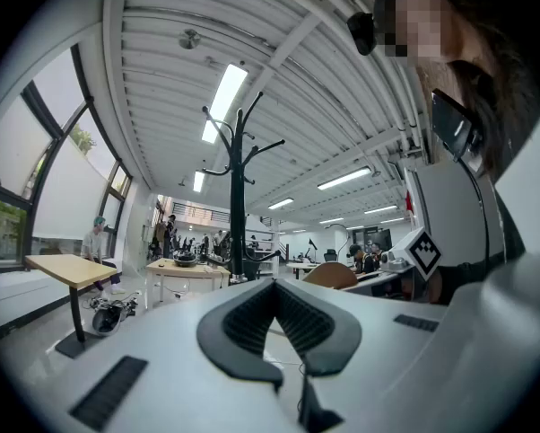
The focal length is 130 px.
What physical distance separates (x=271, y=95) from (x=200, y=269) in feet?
8.031

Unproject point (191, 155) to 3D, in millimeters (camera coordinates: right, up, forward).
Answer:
(-1723, 1323, 2597)

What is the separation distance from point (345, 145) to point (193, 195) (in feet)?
14.910

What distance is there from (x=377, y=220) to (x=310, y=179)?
3557 millimetres

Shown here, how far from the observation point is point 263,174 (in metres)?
3.411

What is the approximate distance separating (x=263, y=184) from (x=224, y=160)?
4.749 ft

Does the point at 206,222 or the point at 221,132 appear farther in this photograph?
the point at 206,222

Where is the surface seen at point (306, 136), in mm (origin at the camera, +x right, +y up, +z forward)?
(629, 1394, 2122)

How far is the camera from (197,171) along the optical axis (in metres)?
2.585

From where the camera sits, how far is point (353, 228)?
4.802 meters

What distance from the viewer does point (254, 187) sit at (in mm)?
4082

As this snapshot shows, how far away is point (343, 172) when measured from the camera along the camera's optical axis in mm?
2948

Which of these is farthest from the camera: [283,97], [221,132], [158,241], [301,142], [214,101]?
[158,241]

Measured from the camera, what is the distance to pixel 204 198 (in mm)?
4337

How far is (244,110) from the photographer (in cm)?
148.7

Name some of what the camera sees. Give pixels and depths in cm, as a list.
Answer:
- rack (236, 194): 46.0 cm

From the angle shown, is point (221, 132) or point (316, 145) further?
point (316, 145)

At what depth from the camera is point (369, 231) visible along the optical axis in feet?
14.628
